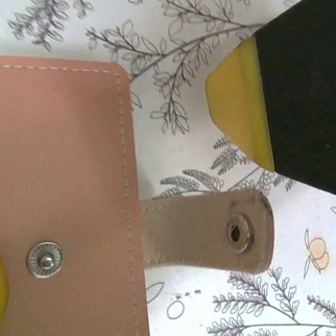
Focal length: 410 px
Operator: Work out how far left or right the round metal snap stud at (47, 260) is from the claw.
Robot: Maybe 4.0 cm to the left.
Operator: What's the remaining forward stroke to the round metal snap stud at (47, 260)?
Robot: Still 0.6 cm.
